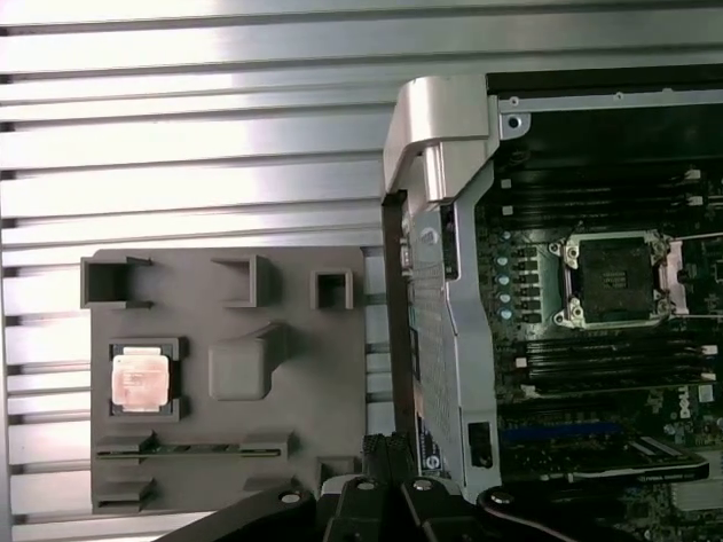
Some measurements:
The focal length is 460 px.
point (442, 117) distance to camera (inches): 8.1
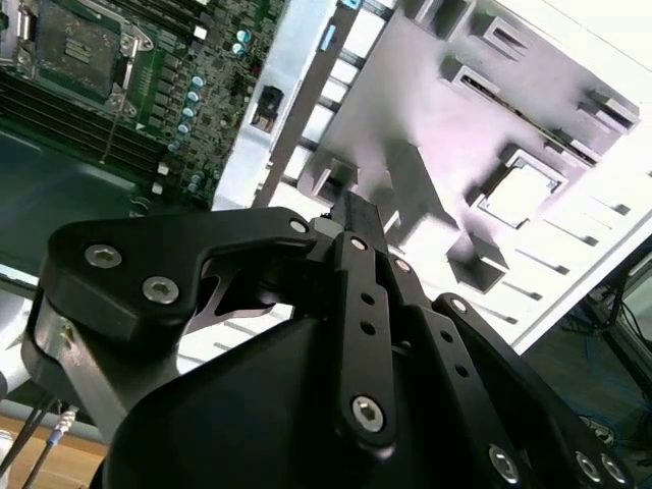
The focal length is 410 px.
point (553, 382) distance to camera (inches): 66.6
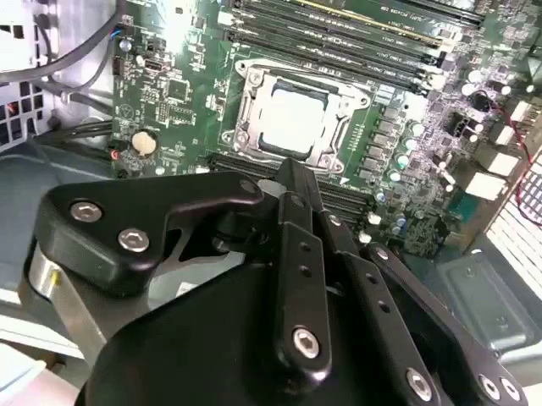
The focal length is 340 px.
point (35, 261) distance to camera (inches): 2.9
